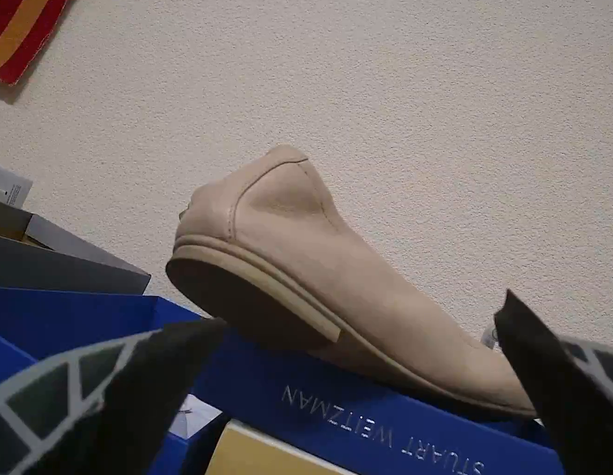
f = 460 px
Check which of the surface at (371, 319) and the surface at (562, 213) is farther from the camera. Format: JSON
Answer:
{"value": "surface at (562, 213)"}
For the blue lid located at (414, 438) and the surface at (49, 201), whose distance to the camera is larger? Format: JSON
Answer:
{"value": "surface at (49, 201)"}
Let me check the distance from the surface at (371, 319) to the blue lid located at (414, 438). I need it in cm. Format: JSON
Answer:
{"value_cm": 5.0}
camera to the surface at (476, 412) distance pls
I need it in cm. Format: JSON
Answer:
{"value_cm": 17.6}
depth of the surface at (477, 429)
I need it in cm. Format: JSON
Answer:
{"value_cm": 15.8}
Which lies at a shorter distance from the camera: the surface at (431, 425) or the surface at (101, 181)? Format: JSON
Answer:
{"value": "surface at (431, 425)"}
